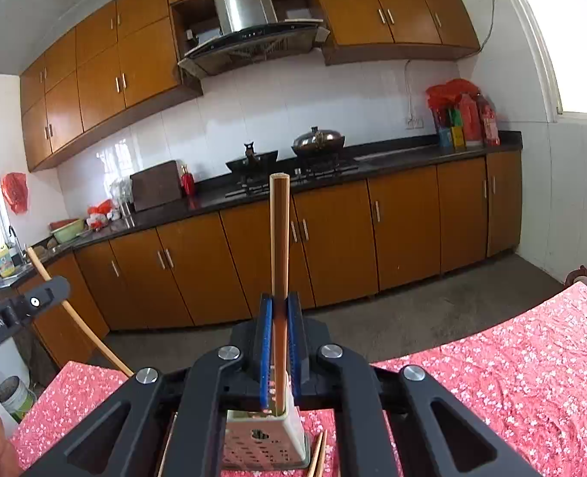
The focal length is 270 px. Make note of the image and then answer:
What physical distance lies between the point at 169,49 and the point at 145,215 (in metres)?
1.088

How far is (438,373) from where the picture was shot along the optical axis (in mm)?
313

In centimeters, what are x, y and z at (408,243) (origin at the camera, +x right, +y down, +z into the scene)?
(64.7, 2.8, 140.2)

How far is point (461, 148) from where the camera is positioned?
1.408 m

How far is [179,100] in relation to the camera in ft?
5.077

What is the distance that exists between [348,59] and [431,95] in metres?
0.664

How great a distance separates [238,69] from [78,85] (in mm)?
1209

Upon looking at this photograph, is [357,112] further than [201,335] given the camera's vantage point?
Yes

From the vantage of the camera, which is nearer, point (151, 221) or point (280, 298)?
point (280, 298)

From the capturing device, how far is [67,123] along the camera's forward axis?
4.158 ft

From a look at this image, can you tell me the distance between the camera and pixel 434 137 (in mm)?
1722

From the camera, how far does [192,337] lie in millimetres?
1526

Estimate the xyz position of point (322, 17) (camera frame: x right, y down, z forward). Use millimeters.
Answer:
(199, -1362, 1222)

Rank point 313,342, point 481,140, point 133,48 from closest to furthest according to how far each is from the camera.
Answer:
point 313,342 < point 133,48 < point 481,140

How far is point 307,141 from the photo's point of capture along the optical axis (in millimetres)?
1419

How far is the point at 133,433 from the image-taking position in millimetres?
40

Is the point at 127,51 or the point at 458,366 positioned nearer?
the point at 458,366

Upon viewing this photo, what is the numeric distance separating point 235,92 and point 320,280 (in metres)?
1.374

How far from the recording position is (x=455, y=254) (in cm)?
143.8

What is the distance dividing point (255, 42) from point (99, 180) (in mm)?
1683

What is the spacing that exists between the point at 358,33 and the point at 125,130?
5.974 ft

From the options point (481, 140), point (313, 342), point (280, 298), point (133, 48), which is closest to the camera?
point (313, 342)

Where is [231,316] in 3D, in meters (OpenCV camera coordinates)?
(-0.373, 0.474, 1.534)
